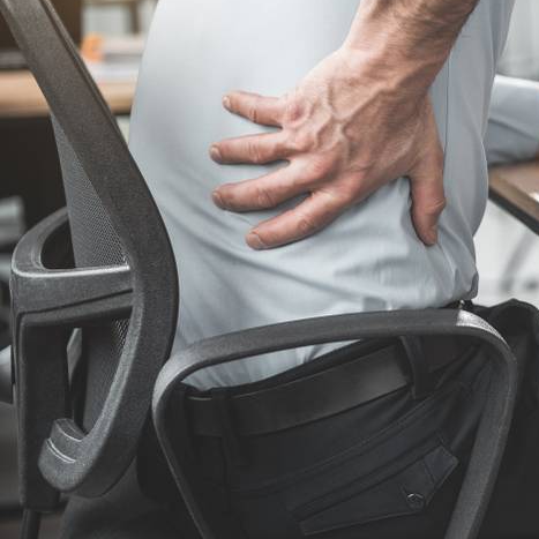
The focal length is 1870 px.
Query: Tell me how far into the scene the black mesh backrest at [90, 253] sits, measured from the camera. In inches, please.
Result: 67.6 in
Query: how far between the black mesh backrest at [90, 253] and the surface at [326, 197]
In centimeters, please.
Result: 23.0 cm
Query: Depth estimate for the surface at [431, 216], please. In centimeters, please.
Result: 168.9 cm
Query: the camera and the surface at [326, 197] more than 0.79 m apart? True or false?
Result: true
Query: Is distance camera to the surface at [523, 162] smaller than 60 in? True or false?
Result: false
